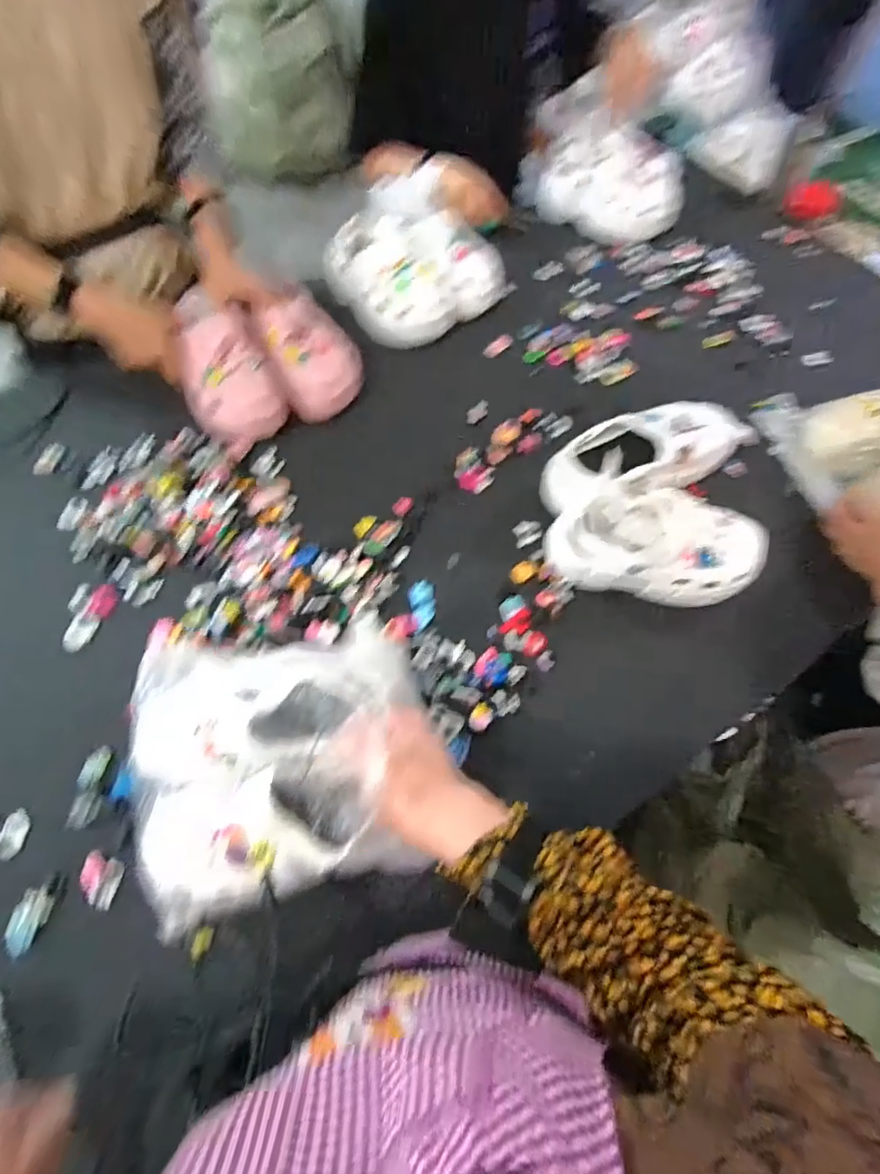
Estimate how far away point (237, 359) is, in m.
0.738
